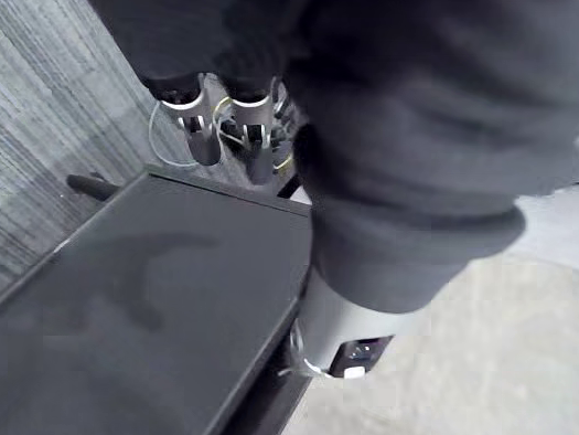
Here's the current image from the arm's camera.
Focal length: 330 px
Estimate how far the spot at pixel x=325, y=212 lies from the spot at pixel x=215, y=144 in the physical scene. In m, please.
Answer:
Approximately 0.122 m.
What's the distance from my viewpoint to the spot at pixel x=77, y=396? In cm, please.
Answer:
Approximately 26.5 cm.
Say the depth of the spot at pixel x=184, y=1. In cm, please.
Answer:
Approximately 7.1 cm.
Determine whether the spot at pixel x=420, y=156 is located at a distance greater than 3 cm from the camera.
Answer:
Yes.
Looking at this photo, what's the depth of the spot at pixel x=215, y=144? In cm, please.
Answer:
Approximately 17.5 cm.
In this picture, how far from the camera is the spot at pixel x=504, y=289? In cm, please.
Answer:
Approximately 20.8 cm.
